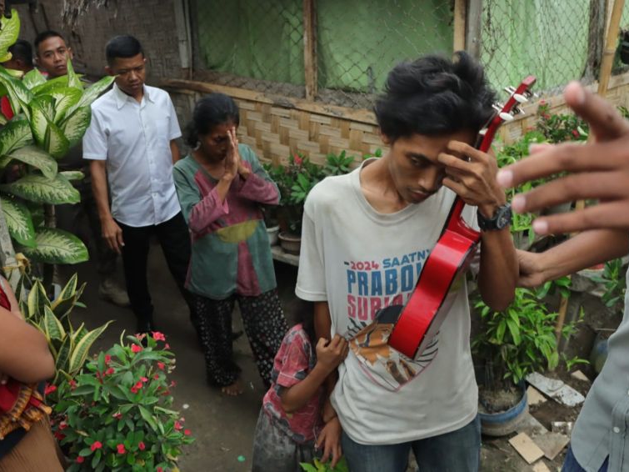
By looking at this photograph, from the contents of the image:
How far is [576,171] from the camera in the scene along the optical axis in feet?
2.37

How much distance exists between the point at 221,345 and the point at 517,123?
2765mm

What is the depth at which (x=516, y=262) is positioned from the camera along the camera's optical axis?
1.53 m

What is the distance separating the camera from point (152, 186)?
389 centimetres

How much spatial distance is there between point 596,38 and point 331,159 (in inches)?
108

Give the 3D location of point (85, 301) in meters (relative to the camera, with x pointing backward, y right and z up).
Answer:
(-4.89, -2.06, -0.59)

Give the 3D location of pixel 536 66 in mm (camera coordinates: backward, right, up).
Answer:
(-4423, 1761, 1348)

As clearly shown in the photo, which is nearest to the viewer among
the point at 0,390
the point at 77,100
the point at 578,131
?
the point at 0,390

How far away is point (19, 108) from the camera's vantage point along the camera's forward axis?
2.70 metres

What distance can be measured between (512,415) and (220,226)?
2.00 meters

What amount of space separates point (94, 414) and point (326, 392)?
0.92m

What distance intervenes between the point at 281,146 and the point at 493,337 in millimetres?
2528

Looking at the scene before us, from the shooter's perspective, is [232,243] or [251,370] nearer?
[232,243]

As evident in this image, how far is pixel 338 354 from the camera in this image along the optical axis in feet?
5.72

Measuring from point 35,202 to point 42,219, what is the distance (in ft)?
0.60

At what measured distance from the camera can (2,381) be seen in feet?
5.00

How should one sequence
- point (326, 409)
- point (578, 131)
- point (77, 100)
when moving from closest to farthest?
point (326, 409), point (77, 100), point (578, 131)

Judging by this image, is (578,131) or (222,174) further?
(578,131)

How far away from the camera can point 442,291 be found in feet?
4.79

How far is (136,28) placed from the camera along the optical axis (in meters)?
5.62

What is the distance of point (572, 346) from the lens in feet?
12.9

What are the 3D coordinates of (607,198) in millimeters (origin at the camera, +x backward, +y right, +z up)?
(-725, 381, 49)

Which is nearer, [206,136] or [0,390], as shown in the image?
[0,390]
